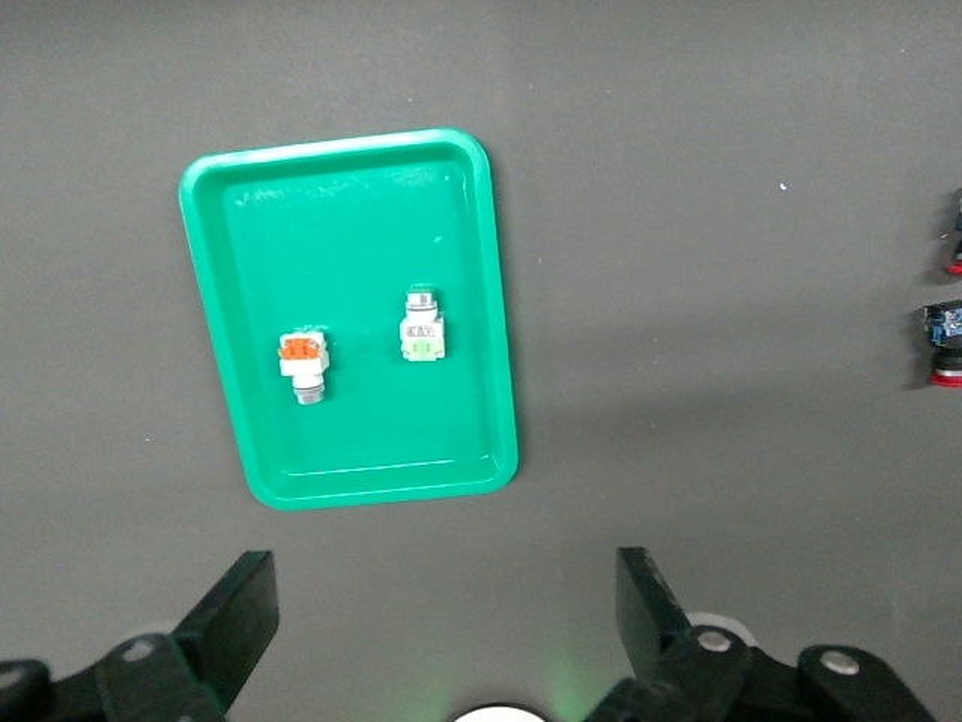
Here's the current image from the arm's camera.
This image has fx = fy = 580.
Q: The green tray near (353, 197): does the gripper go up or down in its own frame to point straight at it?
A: up
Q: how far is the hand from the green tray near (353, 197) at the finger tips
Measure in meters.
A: 0.420 m
